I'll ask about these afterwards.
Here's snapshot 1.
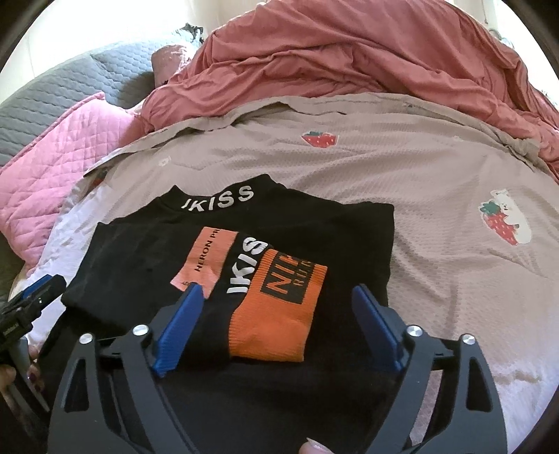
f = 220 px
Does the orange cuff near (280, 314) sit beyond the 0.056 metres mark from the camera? Yes.
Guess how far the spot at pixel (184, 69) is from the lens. Approx. 0.589 metres.
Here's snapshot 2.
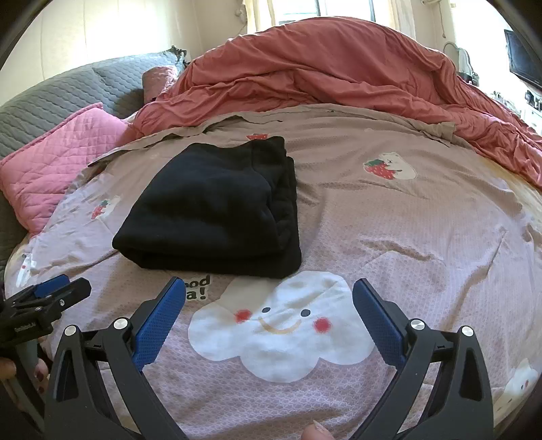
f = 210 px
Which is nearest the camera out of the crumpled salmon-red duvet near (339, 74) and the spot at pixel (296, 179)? The spot at pixel (296, 179).
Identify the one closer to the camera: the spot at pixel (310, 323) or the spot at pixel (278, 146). The spot at pixel (310, 323).
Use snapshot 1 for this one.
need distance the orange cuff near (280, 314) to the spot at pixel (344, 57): Approx. 0.537 metres.
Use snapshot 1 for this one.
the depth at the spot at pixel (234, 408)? Approx. 0.103 metres.
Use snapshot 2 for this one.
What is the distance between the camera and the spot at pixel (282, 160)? Approx. 0.284 metres.
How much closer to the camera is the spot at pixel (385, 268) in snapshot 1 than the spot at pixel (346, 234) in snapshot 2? 0.062 metres.
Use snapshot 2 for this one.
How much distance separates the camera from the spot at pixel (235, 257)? Approx. 0.187 metres.
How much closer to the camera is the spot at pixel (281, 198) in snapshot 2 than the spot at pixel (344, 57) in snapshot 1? 0.121 metres.
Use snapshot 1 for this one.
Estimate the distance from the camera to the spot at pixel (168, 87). Approx. 0.479 metres.
